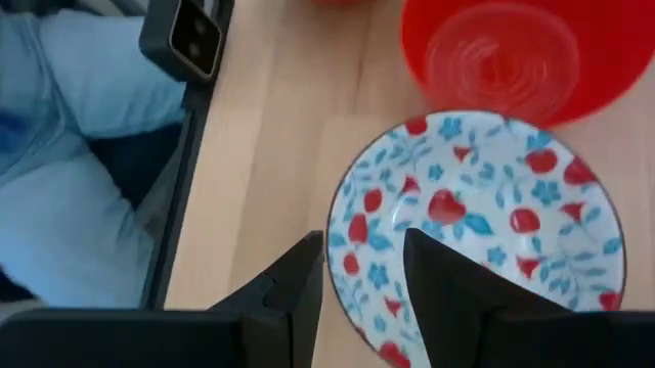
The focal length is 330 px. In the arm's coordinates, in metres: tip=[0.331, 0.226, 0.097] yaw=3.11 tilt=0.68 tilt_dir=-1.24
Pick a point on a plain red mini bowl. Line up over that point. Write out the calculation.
Plain red mini bowl: at (533, 59)
Where the gripper would land: (386, 255)
Error right in the picture: about 0.091 m
Error up in the picture: about 0.117 m
Picture right, in the arm's axes = (cos(yaw), sin(yaw)) = (cos(3.11), sin(3.11)) = (-1.000, 0.032)
Picture up, in the arm's axes = (-sin(yaw), cos(yaw)) = (-0.032, -1.000)
Move = error right * picture right + error up * picture up = 0.091 * (-1.000, 0.032) + 0.117 * (-0.032, -1.000) = (-0.095, -0.114) m
Goal = tip + move = (0.331, 0.226) + (-0.095, -0.114) = (0.236, 0.112) m
Length of the move = sqrt((-0.095)^2 + (-0.114)^2) = 0.148 m
Lined up already (within 0.02 m)? 0.148 >= 0.02, so no
